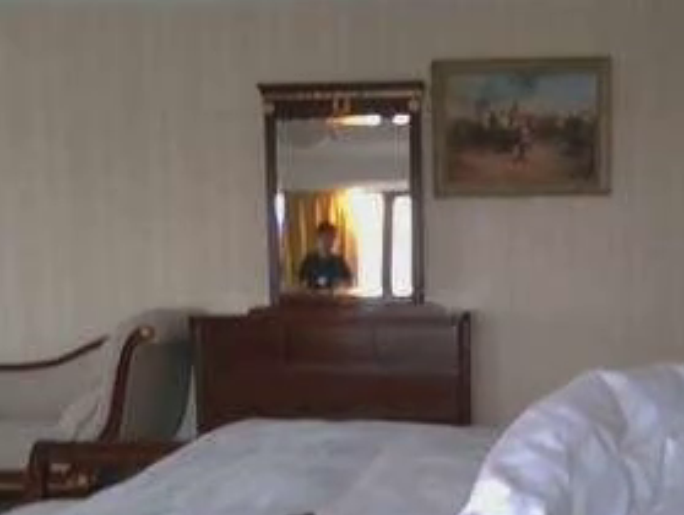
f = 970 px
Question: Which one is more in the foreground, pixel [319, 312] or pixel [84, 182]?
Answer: Pixel [319, 312].

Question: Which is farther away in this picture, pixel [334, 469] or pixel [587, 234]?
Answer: Pixel [587, 234].

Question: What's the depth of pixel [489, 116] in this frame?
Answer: About 14.2 ft.

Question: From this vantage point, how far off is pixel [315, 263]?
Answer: About 14.6 ft.

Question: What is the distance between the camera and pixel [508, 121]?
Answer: About 14.2 ft.

